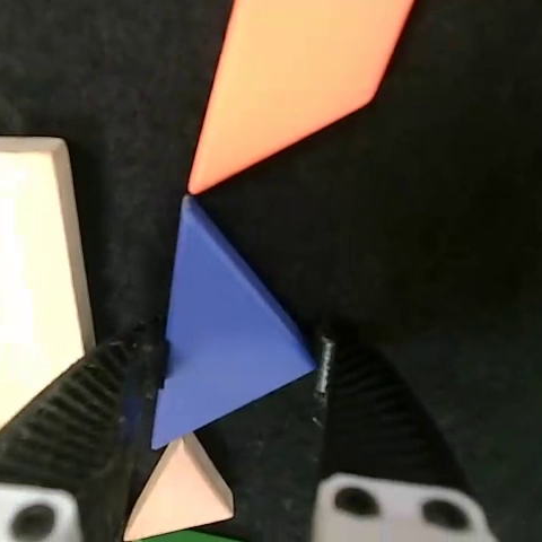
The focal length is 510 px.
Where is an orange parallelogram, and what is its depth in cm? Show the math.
Location: (304, 79)
Opposite edges: (215, 75), (356, 110)
Apparent span = sqrt((356 - 215)^2 + (110 - 75)^2) = 145 px
Physical span ≈ 2.7 cm
Distance = focal length * physical span / apparent span = 510 * 2.7 / 145 = 9.5 cm
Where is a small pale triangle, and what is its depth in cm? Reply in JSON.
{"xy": [180, 497], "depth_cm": 15.2}
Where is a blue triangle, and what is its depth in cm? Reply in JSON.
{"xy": [225, 322], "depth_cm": 12.1}
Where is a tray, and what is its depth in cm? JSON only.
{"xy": [72, 248], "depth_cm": 11.4}
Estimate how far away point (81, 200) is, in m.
0.114
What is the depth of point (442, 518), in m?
0.075
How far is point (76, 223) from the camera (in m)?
0.115
